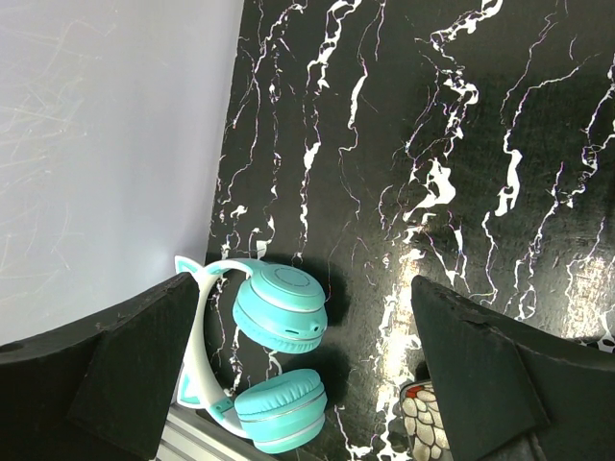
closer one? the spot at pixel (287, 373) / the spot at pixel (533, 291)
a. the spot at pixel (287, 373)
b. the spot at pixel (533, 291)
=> b
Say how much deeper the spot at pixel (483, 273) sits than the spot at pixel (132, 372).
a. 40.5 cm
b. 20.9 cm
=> b
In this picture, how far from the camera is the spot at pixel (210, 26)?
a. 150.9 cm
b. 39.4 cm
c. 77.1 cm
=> b
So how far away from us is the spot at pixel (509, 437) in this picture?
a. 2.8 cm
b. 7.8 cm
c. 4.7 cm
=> b
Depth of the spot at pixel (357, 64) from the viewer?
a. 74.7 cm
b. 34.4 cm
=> b
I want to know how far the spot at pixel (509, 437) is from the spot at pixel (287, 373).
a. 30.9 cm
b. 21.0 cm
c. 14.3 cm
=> a
